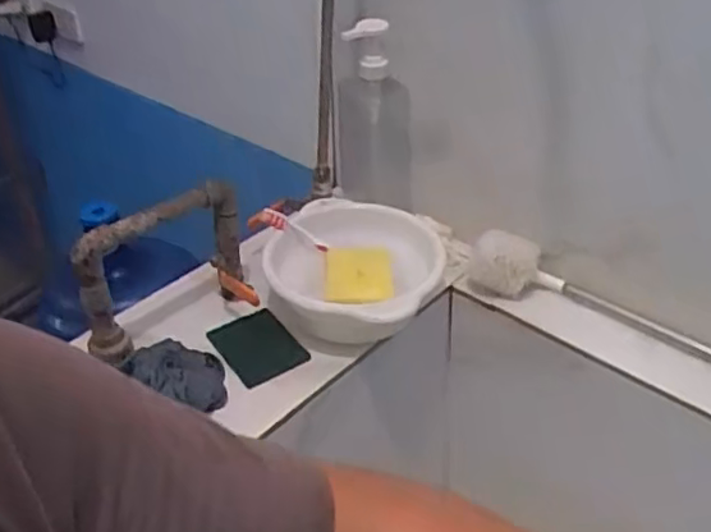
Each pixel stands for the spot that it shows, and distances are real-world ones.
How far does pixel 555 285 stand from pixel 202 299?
0.416m

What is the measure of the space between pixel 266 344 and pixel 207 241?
0.354 meters

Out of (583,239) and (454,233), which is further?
(454,233)

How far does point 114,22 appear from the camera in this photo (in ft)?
4.185

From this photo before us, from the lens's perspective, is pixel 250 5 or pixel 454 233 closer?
pixel 454 233

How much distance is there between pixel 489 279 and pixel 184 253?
0.512 meters

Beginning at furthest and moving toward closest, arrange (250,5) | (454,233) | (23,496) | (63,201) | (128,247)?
(63,201) > (128,247) > (250,5) > (454,233) > (23,496)

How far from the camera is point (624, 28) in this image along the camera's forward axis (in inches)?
22.08

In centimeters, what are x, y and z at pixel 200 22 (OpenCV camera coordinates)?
(-24.4, -38.3, 116.0)

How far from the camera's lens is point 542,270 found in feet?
2.831

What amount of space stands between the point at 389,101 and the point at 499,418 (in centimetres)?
39.7

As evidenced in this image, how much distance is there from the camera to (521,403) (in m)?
0.815

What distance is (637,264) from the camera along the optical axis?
825 mm

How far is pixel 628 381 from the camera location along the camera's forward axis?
77.8 centimetres

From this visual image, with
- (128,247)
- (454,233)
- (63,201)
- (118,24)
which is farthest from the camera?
(63,201)

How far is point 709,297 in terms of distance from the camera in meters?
0.802

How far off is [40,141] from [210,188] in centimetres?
103.3

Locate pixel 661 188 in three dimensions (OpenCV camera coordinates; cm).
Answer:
(31.5, -8.0, 75.9)

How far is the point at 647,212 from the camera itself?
0.786m

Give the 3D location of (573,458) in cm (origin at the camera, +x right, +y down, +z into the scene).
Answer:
(23.3, 20.6, 78.8)

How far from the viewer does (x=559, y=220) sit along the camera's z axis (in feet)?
2.787

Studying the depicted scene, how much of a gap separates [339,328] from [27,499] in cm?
56.6
